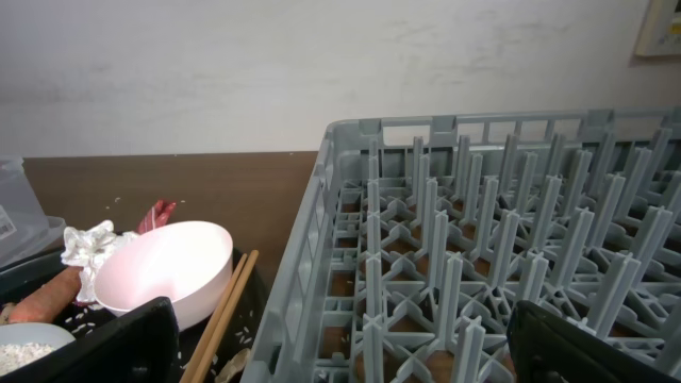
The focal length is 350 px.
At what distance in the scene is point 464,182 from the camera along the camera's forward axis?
1.492ft

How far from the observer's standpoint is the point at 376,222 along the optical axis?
0.34 metres

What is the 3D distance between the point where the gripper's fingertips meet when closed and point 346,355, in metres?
0.19

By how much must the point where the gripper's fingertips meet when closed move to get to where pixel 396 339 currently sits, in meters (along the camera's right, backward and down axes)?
(0.045, -0.169, 0.080)

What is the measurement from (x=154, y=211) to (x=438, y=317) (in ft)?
1.12

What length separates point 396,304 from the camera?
0.30 metres

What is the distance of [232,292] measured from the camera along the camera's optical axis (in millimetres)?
312

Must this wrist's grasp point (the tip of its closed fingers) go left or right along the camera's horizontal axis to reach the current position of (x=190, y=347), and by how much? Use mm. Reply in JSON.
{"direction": "left", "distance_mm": 122}

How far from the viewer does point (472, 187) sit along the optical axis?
39.4cm

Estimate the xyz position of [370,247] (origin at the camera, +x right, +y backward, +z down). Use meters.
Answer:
(0.034, -0.353, 0.058)

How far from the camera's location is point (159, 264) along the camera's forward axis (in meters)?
0.35

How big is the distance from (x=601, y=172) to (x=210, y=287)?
47.1 centimetres

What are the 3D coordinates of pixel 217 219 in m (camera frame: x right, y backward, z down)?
(-0.163, -0.469, 0.040)

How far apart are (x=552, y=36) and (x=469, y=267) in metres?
0.41

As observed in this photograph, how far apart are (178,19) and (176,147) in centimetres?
23.6

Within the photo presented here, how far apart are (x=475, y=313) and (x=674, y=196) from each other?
9.68 inches

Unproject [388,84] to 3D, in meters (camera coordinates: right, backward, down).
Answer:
(0.086, -0.576, -0.177)

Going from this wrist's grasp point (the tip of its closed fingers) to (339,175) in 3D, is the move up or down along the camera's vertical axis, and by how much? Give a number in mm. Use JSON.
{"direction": "up", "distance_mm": 56}

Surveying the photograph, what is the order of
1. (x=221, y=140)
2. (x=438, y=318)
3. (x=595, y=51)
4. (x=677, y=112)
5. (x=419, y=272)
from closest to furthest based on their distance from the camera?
(x=438, y=318), (x=419, y=272), (x=677, y=112), (x=595, y=51), (x=221, y=140)

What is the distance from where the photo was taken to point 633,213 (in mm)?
384

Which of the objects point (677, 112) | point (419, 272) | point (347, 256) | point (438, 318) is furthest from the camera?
point (677, 112)

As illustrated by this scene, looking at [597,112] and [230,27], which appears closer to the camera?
[597,112]

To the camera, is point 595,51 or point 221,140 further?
point 221,140

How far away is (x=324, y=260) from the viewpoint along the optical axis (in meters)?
0.32

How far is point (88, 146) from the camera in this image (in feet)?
2.31

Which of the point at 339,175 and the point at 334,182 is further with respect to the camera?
the point at 339,175

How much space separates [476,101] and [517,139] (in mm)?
162
